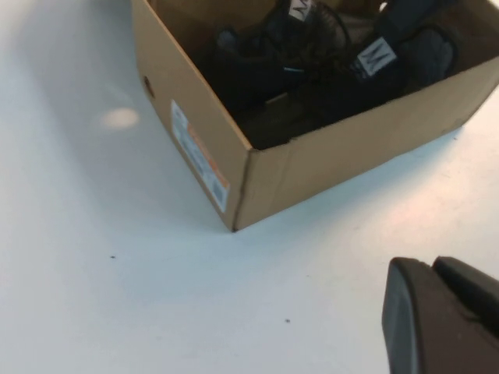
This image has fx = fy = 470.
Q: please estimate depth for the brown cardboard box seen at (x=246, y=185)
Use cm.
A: Around 37 cm
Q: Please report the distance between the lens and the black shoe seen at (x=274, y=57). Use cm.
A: Around 46 cm
